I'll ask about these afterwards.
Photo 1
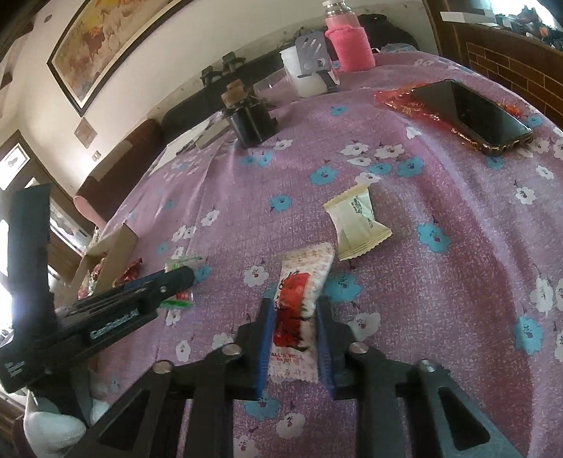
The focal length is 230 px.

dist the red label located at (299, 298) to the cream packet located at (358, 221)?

About 5.9 cm.

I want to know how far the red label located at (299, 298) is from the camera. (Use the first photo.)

About 11.0 cm.

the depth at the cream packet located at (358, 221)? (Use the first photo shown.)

About 13.4 cm.

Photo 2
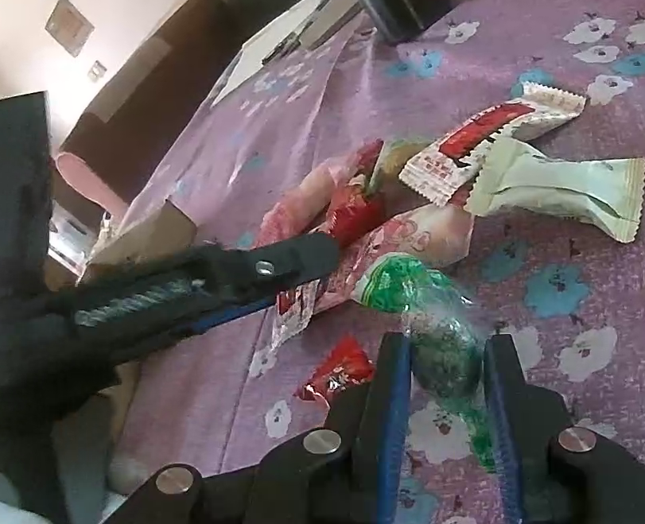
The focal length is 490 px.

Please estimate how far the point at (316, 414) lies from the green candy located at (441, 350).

About 9.3 cm.

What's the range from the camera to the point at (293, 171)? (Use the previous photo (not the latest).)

About 23.0 cm.

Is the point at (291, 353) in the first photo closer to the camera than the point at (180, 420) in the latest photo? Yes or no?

Yes.

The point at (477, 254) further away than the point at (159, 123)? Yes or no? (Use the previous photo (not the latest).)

No.

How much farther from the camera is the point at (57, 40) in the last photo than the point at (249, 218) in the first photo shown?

214.3 cm.

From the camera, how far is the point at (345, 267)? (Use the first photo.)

About 13.6 cm.

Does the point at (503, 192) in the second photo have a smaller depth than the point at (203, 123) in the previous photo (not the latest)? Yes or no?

Yes.

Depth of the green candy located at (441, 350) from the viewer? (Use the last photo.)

About 11.1 cm.

